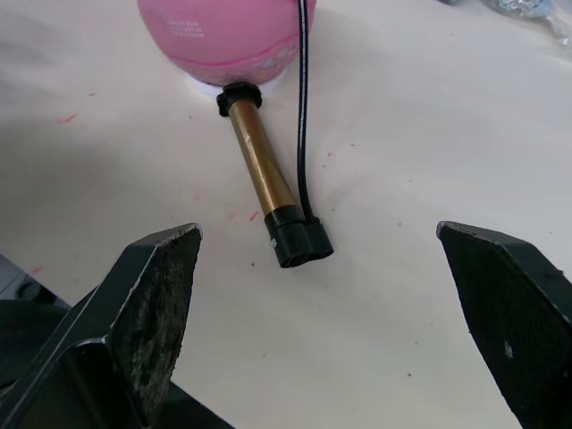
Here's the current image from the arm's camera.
Camera-wise, the point at (280, 172) or the point at (150, 349), which is closer?
A: the point at (280, 172)
B: the point at (150, 349)

B

The point at (280, 172) to the point at (198, 407), how far?
A: 5.1cm
B: 9.8cm
C: 18.6cm
D: 2.7cm

C

Quick check: how far is the point at (190, 21) from the point at (298, 215)?
A: 4.7cm
B: 19.0cm
C: 11.9cm
D: 7.4cm

B

Determine the distance from the point at (150, 349) to the point at (153, 397). Give it in cm.

1.0cm.

Estimate the camera's range to the point at (153, 397).
A: 3.2cm
B: 13.6cm
C: 27.9cm
D: 6.6cm

D

Work out whether the point at (144, 306) or the point at (190, 21) is the more distant one.
A: the point at (190, 21)
B: the point at (144, 306)

A

